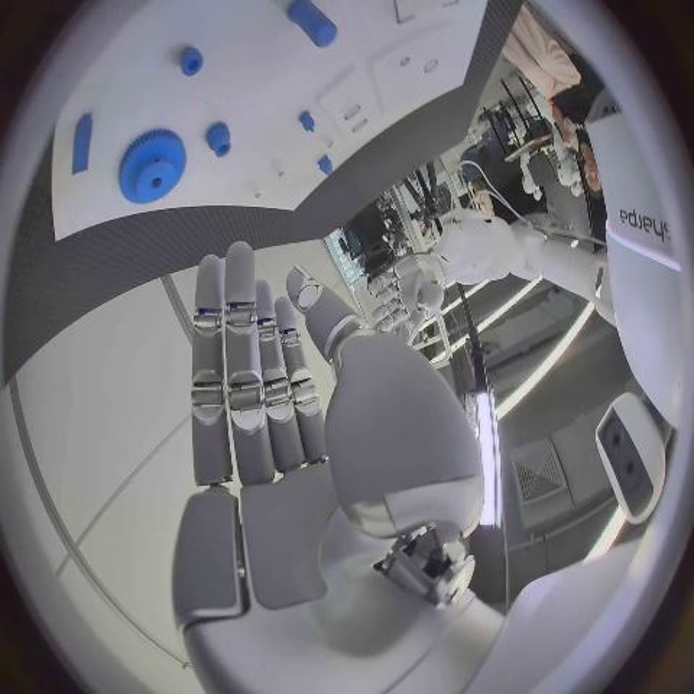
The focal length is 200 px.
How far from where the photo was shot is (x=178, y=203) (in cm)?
15.0

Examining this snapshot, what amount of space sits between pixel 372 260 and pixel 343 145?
171.0cm

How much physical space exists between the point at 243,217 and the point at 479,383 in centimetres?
80.6

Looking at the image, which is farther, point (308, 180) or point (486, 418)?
point (486, 418)

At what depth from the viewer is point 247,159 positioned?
0.171 metres

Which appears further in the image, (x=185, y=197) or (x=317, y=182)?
(x=317, y=182)

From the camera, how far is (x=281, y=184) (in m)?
0.261

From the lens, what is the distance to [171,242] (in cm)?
19.7

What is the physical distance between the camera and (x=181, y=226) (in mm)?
191

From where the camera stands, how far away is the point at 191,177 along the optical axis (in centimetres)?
13.5

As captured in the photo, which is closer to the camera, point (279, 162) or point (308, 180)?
point (279, 162)

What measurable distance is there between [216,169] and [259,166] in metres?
0.061

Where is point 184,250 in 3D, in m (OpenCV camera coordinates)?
(-0.247, -0.122, 0.238)

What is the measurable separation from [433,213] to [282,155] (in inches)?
28.17

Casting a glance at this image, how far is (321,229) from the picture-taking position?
624 mm

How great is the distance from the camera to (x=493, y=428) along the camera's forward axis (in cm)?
51.2

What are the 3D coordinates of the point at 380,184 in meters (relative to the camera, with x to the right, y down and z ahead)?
(0.123, -0.396, 0.511)

